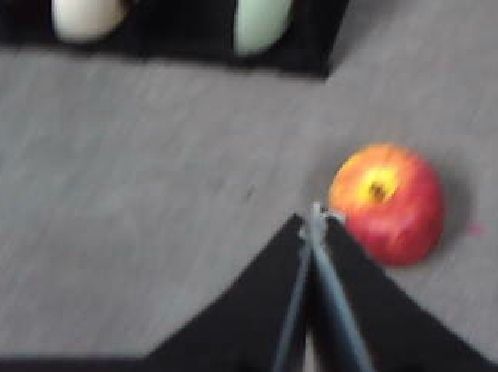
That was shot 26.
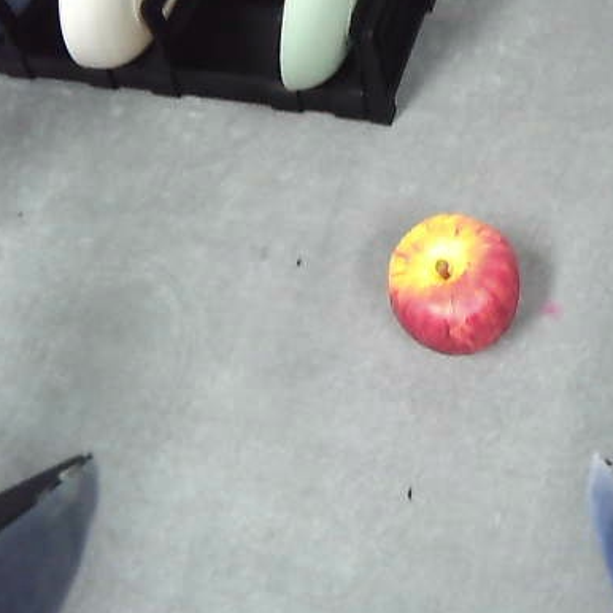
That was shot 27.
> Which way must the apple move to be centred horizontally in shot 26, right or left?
left
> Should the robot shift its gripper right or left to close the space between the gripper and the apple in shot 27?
right
